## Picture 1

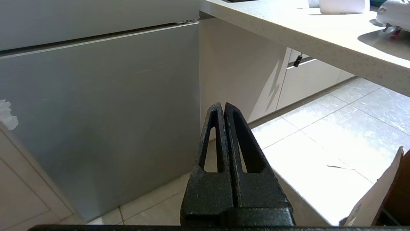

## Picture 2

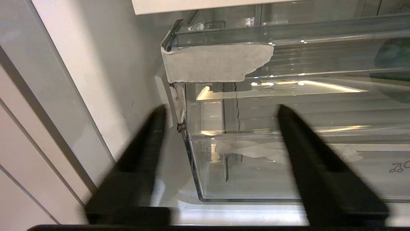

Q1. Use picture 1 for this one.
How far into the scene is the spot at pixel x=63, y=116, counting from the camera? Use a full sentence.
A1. The image puts the spot at pixel x=63, y=116 at a depth of 0.658 m.

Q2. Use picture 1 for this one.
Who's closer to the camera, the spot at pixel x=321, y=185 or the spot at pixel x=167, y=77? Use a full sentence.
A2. Weighing the spot at pixel x=321, y=185 against the spot at pixel x=167, y=77 for camera distance, the nearer is the spot at pixel x=167, y=77.

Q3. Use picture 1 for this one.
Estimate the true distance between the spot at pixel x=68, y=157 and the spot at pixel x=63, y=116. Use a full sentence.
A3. From the spot at pixel x=68, y=157 to the spot at pixel x=63, y=116 it is 0.179 m.

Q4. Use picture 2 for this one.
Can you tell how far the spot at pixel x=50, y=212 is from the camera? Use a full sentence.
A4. The estimated depth of the spot at pixel x=50, y=212 from the camera is 0.298 m.

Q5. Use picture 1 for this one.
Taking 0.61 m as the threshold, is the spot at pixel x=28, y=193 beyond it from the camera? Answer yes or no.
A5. Yes

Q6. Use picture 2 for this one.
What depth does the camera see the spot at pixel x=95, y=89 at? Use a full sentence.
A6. Relative to the camera, the spot at pixel x=95, y=89 sits at a depth of 0.142 m.

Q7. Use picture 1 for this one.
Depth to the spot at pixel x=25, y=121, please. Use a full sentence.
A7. The camera is separated from the spot at pixel x=25, y=121 by 0.606 m.

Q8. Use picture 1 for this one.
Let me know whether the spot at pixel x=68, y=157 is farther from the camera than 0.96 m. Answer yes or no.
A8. No

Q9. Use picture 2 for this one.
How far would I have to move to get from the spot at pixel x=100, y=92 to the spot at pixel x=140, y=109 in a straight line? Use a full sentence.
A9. The actual distance between the spot at pixel x=100, y=92 and the spot at pixel x=140, y=109 is close to 0.036 m.

